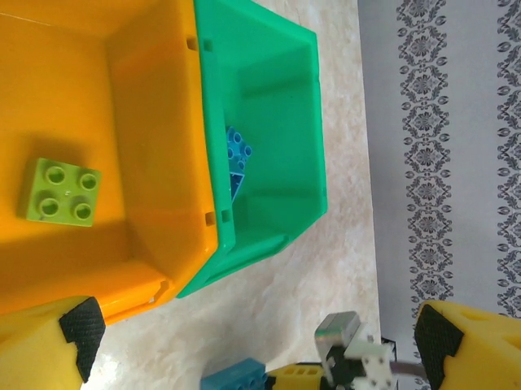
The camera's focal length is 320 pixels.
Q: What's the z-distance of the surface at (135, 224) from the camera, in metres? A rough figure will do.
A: Its depth is about 0.20 metres.
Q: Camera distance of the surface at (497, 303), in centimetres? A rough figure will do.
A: The depth is 51 centimetres.
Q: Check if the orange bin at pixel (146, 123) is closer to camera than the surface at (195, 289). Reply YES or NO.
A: YES
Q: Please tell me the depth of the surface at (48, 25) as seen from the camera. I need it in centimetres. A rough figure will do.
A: That's 17 centimetres.
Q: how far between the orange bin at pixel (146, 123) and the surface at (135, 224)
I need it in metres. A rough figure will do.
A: Around 0.07 metres, point to point.
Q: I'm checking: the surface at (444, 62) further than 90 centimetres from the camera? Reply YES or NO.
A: NO
